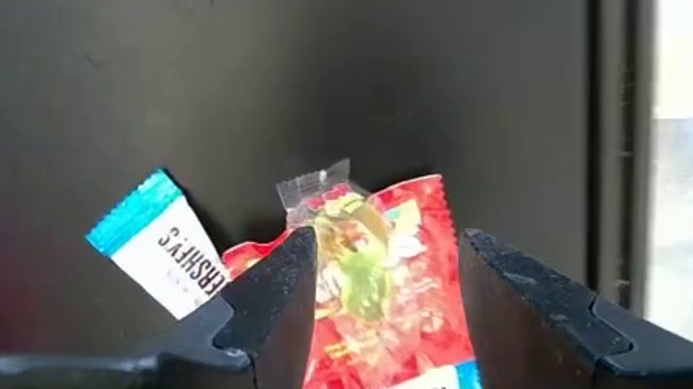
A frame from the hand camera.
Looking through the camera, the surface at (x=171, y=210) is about 17.9 centimeters away.
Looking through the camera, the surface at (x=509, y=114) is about 18.6 centimeters away.
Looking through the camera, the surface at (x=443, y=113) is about 18.4 centimeters away.
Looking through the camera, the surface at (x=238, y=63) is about 17.4 centimeters away.
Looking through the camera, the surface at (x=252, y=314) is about 6.9 centimeters away.
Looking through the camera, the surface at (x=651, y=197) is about 19.7 centimeters away.
